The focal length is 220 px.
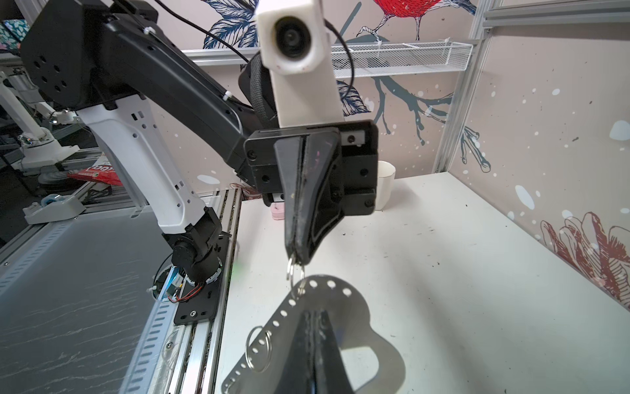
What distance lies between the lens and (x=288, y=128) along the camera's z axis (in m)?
0.17

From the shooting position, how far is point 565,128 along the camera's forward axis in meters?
0.48

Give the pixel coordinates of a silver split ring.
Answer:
(295, 274)

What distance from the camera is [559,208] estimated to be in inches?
19.81

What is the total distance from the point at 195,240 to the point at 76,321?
276 millimetres

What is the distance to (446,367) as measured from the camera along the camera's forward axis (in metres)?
0.33

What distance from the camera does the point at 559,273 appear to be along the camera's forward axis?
1.465ft

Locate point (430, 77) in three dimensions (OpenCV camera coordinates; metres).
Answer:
(0.353, -0.327, 0.668)

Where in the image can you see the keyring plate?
(351,307)

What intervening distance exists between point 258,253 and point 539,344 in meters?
0.53

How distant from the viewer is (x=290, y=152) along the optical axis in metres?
0.14

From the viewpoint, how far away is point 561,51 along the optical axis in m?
0.47

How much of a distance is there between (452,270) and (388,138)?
431mm

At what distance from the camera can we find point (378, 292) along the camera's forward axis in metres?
0.43

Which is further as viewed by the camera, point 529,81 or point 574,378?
point 529,81

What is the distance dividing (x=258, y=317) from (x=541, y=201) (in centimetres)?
69.6

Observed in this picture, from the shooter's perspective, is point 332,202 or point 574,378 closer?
point 332,202

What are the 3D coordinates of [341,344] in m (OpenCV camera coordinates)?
(0.042, 0.215, 0.337)

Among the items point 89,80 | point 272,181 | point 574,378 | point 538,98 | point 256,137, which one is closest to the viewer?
point 256,137
